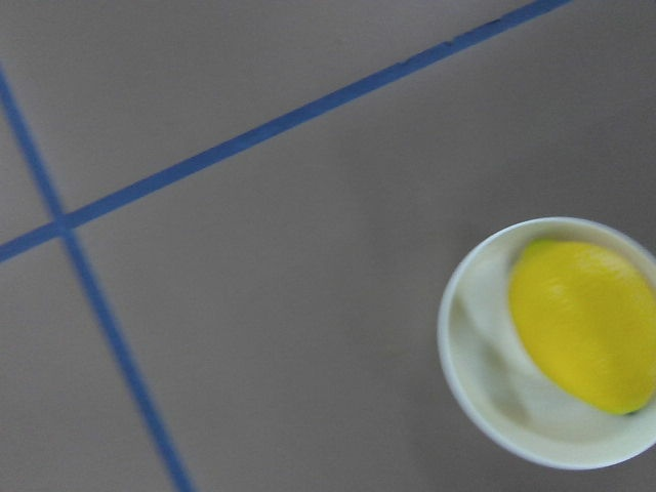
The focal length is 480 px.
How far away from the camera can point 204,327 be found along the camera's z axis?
0.936 ft

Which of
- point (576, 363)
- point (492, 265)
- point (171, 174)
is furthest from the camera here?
point (171, 174)

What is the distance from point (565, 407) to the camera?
0.865 feet

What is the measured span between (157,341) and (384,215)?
0.514 feet

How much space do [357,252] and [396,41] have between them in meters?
0.14

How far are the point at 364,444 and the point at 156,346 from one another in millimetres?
135

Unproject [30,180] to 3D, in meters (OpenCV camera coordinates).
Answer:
(-0.188, -0.042, 0.299)

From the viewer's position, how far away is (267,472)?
27.4 centimetres

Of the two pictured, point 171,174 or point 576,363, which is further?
point 171,174

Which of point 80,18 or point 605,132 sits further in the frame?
point 80,18

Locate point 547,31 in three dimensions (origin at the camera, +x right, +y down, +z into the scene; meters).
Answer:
(0.139, -0.137, 0.299)

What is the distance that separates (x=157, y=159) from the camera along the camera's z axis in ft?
0.98

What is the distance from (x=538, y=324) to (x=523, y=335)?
1.2 cm

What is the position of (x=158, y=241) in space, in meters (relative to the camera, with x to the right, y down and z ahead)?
(-0.104, -0.004, 0.292)

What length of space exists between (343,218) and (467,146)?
0.291 feet

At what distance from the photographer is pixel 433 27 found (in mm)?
302

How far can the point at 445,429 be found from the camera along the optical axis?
27.4 centimetres

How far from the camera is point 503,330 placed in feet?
0.90

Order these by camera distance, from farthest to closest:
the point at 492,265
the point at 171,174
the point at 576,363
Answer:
the point at 171,174, the point at 492,265, the point at 576,363

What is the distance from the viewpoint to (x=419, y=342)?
280 mm

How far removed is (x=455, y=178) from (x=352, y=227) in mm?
70

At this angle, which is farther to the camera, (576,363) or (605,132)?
(605,132)

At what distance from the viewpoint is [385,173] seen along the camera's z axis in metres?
0.29
